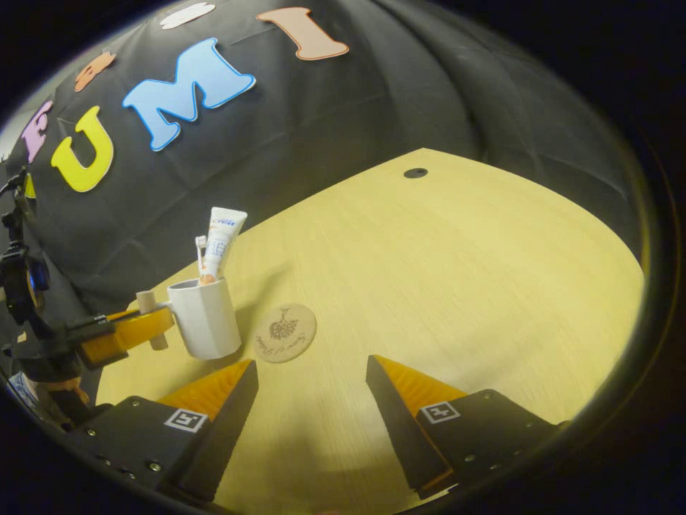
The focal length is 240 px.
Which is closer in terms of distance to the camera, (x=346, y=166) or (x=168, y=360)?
(x=168, y=360)

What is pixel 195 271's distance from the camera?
0.562 meters

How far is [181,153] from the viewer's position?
0.441m

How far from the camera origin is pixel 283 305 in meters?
0.315

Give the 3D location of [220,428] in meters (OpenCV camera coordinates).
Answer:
(-0.050, 0.087, 0.064)

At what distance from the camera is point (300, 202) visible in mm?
629

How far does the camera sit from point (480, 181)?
0.392 m

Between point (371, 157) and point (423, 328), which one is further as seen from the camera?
point (371, 157)

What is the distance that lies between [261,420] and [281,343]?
0.376ft

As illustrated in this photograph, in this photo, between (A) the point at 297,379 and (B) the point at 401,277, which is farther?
(B) the point at 401,277

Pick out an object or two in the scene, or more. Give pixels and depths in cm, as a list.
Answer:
- round wooden coaster (285, 332): 27.3 cm
- handle (146, 303): 18.3 cm
- light wooden table (454, 272): 26.3 cm
- cup (205, 318): 22.3 cm

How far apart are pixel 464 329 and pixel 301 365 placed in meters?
0.184

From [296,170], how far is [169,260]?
524 millimetres

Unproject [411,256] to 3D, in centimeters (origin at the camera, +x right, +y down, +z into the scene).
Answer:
(9.7, -0.2, 31.2)

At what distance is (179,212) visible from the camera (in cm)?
53.1

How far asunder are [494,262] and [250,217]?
0.598 m

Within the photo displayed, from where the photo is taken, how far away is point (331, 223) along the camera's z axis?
472 millimetres

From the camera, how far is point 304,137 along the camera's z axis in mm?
518
